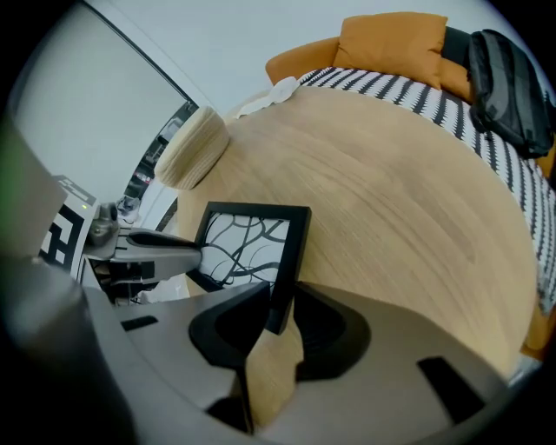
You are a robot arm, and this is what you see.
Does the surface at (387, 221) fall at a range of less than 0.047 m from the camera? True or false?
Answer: False.
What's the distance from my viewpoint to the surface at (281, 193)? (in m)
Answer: About 0.17 m.
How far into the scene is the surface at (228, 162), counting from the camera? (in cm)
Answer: Looks like 26 cm.
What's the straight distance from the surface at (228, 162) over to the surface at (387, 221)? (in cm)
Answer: About 29 cm.
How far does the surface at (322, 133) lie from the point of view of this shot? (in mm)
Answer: Maybe 176 mm.
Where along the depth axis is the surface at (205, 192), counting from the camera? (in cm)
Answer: Roughly 26 cm.
